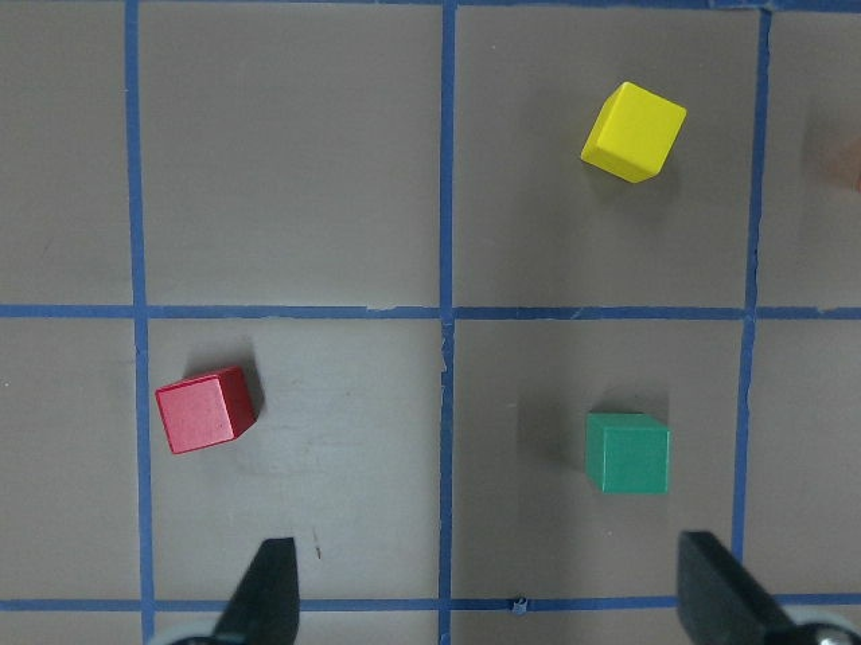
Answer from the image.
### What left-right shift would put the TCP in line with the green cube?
My estimate is 0.124 m right.

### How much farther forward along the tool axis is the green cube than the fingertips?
0.288 m ahead.

